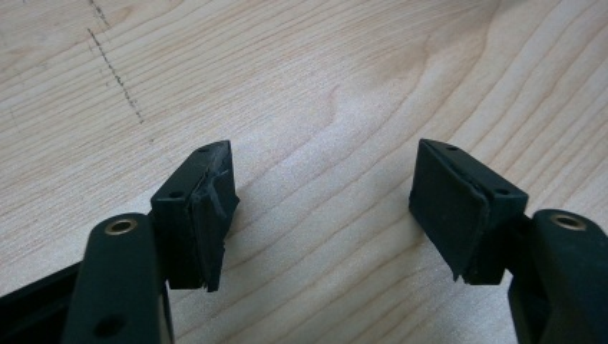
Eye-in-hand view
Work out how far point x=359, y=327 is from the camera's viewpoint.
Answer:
roughly 9.2 centimetres
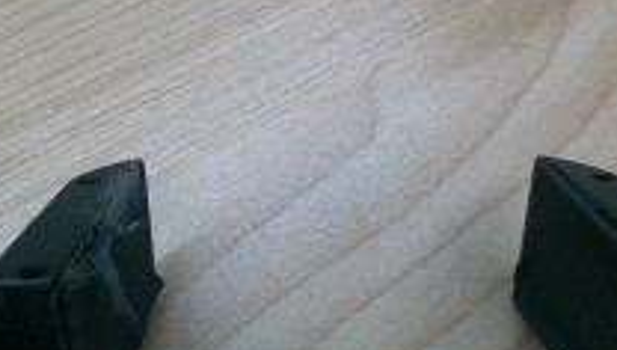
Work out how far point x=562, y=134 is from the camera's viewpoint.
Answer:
roughly 12.4 centimetres
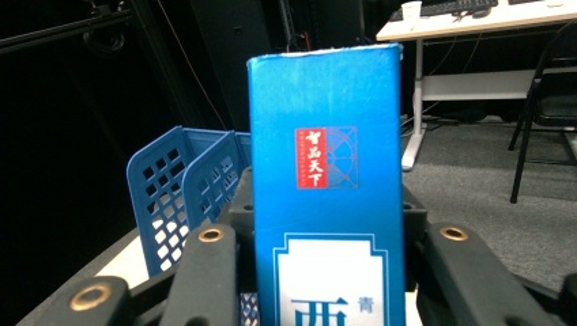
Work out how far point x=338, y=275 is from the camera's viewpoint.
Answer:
roughly 6.8 centimetres
